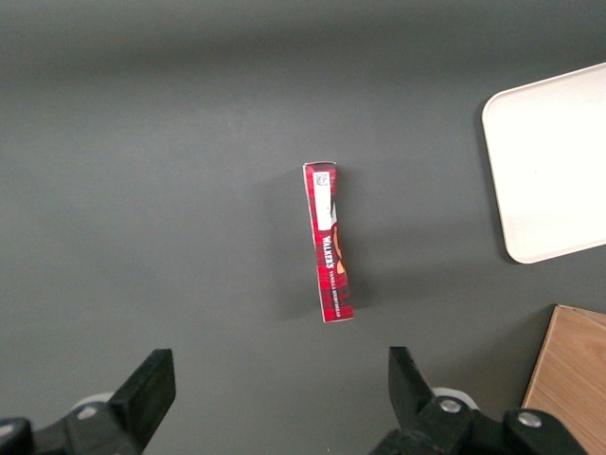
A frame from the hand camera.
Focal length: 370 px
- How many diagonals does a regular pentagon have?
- Five diagonals
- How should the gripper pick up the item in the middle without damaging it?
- Grip its narrow sides gently
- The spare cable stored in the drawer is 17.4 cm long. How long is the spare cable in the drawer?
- 17.4 cm
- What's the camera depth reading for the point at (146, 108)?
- approx. 54.6 cm
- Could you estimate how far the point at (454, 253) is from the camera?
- approx. 58.1 cm
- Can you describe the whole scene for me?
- A slim, mostly red package with printed text lies near the middle of a plain grey surface. A pale, round-cornered object is partly visible at the upper right, and a wood-grained item sits at the lower right. Two black gripper parts reach in from the bottom edge.
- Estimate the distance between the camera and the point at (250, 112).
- approx. 54.7 cm
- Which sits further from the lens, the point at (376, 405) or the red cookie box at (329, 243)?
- the point at (376, 405)
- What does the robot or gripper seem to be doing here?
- It seems to be getting ready to pick up an item from the grey surface.
